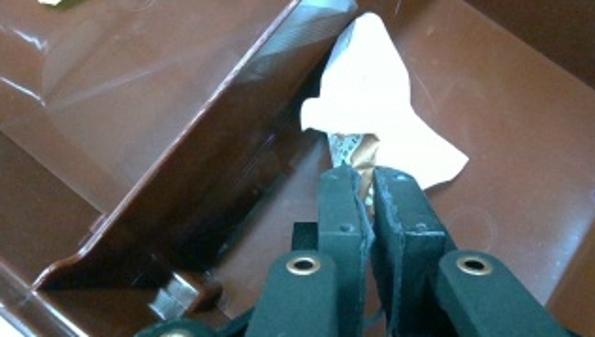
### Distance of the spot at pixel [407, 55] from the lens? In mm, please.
128

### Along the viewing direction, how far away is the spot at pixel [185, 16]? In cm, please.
14

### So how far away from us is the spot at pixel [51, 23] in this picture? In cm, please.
14

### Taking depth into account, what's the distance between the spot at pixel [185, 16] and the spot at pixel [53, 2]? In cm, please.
4

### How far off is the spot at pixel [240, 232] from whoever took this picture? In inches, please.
5

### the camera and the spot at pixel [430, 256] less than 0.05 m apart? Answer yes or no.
no

